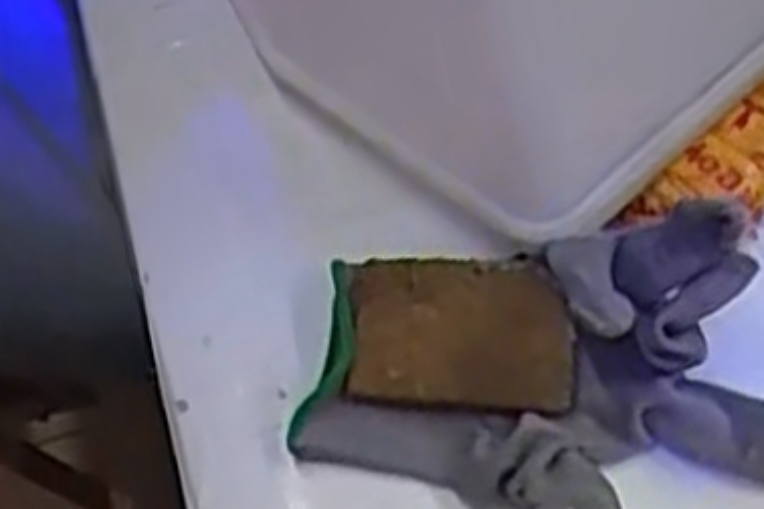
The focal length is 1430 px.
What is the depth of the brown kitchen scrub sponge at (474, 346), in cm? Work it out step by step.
Endpoints: (353, 332), (575, 339)
Actual span ≈ 7.0 cm
Span in the image = √((575 - 353)² + (339 - 332)²) = 222 px
Distance = focal length × actual span / span in the image = 1430 × 7.0 / 222 = 45.1 cm
